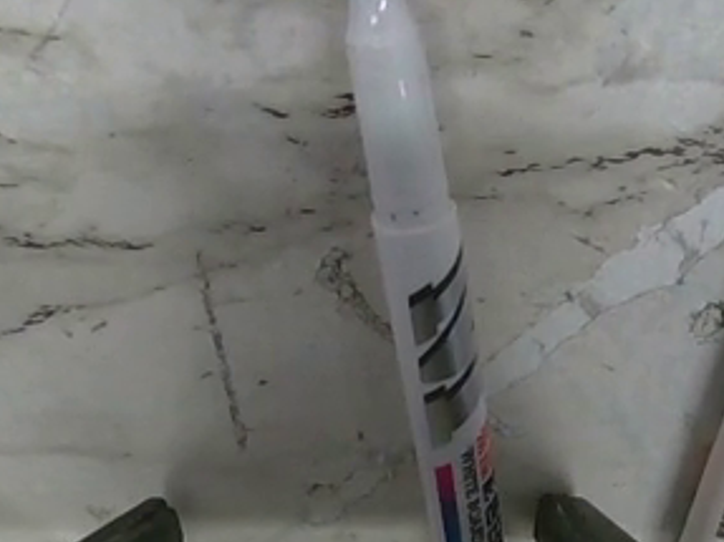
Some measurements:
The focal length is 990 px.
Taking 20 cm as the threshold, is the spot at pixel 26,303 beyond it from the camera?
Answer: no
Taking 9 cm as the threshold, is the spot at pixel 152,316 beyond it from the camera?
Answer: yes
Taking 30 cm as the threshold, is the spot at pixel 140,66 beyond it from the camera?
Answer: no
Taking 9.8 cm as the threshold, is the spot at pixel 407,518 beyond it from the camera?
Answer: yes
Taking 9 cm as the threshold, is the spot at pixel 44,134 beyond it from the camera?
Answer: yes
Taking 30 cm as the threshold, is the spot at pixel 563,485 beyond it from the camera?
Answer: no
